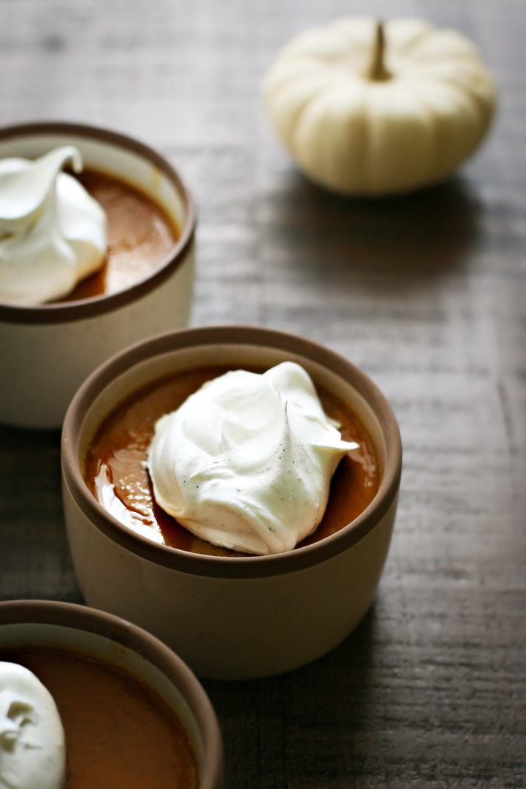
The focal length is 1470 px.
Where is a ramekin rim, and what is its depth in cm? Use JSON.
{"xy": [210, 561], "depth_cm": 36.6}
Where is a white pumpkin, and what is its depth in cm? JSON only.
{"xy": [378, 104], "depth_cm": 56.5}
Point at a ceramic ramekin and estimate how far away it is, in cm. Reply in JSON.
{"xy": [229, 589], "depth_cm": 37.0}
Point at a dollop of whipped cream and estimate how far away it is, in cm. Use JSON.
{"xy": [248, 459], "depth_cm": 39.4}
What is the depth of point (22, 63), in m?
0.66
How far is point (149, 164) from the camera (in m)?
0.50
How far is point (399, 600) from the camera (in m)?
0.44
